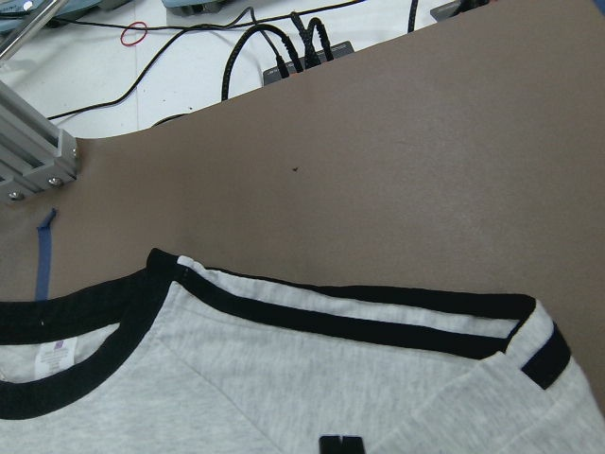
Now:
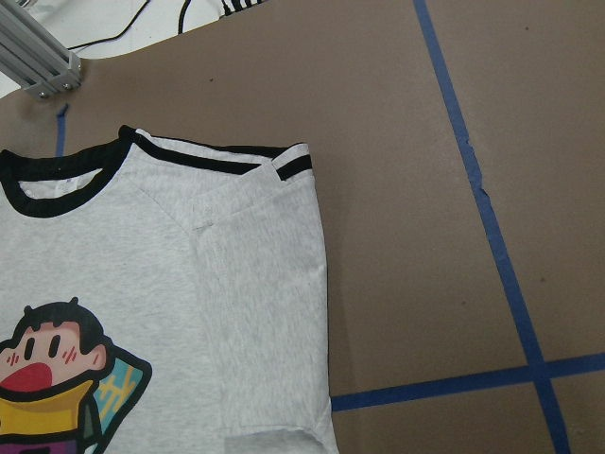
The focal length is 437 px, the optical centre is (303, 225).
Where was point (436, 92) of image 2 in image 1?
out of view
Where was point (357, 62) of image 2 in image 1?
[558, 139]
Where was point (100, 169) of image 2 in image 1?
[115, 326]
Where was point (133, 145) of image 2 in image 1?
[174, 284]
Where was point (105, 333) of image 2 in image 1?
out of view
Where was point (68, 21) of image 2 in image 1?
[50, 82]
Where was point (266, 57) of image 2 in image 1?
[386, 132]
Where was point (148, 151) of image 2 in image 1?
[204, 297]
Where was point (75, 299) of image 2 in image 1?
out of view
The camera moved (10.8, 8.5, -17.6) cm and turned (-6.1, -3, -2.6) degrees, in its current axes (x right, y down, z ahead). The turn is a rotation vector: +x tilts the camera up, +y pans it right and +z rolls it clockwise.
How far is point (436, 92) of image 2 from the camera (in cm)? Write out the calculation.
Match in image 1: out of view, so can't triangulate
Depth ≈ 37.3 cm
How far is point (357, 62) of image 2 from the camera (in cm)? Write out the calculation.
Match in image 1: (558, 139)
Lens distortion: small
Corrected for the turn = (558, 139) rotated by (6.1, 3, 2.6) degrees = (602, 99)
Disparity in x = 602 - 357 = 245 px
Pixels from centre = 602 - 303 = 299 px
Depth = (focal length · move right - pixels from centre · move ahead) / disparity = (437 · 10.8 - 299 · (-17.6)) / 245 = (4719.6 - (-5262.4)) / 245 = 9982 / 245 = 40.7 cm
